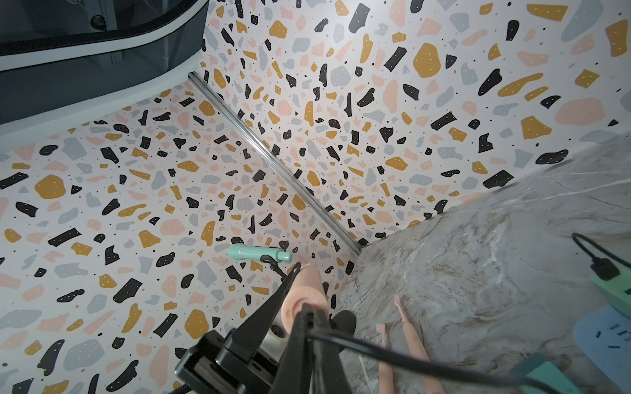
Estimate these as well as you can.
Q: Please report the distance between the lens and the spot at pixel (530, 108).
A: 45.2cm
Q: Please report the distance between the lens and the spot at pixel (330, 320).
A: 60.2cm
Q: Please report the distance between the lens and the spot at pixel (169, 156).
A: 73.7cm
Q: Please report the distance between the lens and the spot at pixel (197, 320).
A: 59.2cm
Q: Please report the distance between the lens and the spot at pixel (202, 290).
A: 62.6cm
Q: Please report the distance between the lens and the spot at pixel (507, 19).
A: 40.7cm
